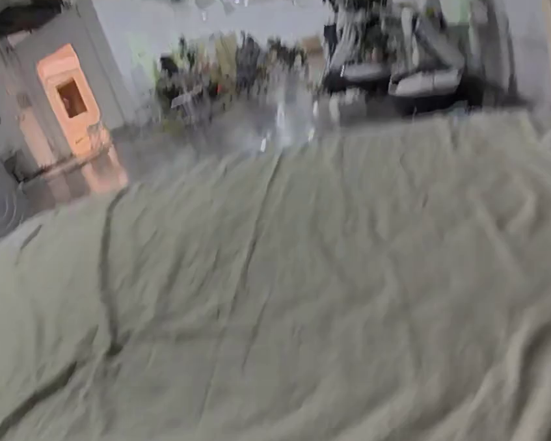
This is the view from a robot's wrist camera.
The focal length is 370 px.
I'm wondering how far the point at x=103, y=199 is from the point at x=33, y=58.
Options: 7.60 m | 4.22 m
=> 7.60 m
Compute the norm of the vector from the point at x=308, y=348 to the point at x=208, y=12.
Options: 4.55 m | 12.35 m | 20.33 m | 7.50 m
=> 7.50 m
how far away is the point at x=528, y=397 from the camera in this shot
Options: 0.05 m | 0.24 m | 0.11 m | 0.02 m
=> 0.24 m
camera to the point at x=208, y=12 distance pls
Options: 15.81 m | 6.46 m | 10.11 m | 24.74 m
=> 6.46 m
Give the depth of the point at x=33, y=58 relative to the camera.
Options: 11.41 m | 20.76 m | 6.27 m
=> 6.27 m
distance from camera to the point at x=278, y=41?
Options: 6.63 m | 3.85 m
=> 6.63 m
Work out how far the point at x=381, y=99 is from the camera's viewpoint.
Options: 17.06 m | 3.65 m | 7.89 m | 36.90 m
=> 3.65 m
